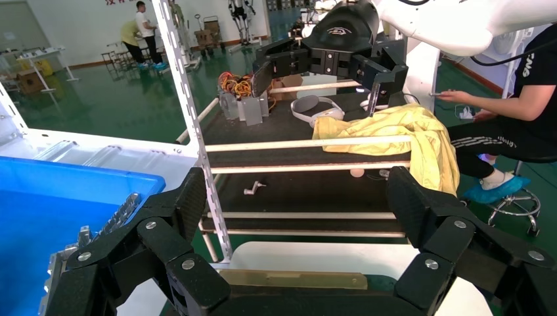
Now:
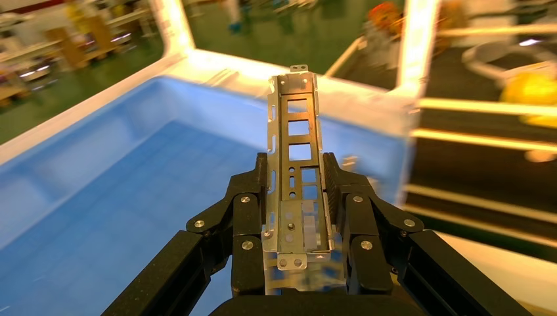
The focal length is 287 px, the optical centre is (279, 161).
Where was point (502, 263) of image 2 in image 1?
[292, 249]
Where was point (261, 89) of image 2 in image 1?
[91, 156]
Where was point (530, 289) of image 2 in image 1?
[306, 262]
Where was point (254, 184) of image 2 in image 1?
moved
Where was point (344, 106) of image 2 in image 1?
[152, 160]
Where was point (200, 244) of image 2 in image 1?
on the gripper
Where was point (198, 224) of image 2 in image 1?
on the gripper
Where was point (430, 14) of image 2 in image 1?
[188, 98]
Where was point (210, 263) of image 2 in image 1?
on the gripper
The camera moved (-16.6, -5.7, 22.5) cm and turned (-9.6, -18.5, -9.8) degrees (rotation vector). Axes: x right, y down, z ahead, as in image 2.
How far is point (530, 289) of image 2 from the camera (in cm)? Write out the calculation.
Match in image 1: (306, 262)
Lens distortion: small
With the camera's turn undone = (306, 262) rotated by (9.6, 18.5, 9.8) degrees = (387, 227)
Disparity in x = 387 - 530 = -143 px
Pixels from centre = 387 - 279 = 108 px
Depth = (focal length × move right - pixels from centre × move ahead) / disparity = (287 × (-16.6) - 108 × 22.5) / (-143) = (-4764.2 - 2430) / (-143) = -7194.2 / (-143) = 50.3 cm
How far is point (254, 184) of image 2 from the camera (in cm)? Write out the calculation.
Match in image 1: it moved, so can't triangulate
Estimated depth ≈ 13.3 cm
